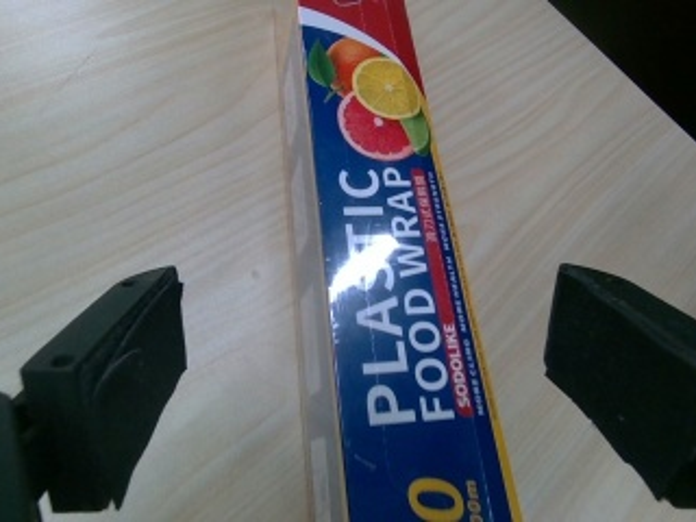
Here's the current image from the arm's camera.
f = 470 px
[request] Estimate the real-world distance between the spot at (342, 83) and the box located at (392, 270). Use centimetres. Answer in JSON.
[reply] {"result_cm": 7.4}
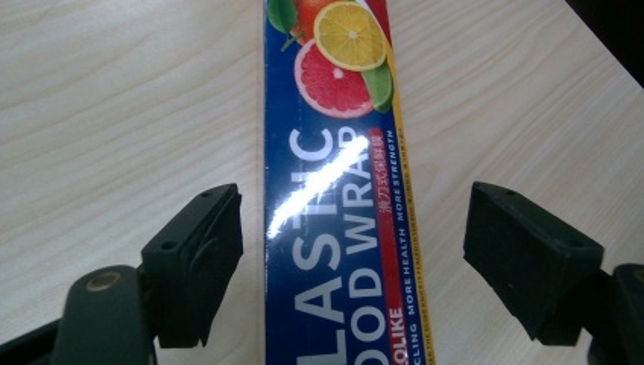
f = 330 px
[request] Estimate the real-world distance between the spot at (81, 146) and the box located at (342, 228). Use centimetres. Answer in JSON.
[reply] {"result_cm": 11.9}
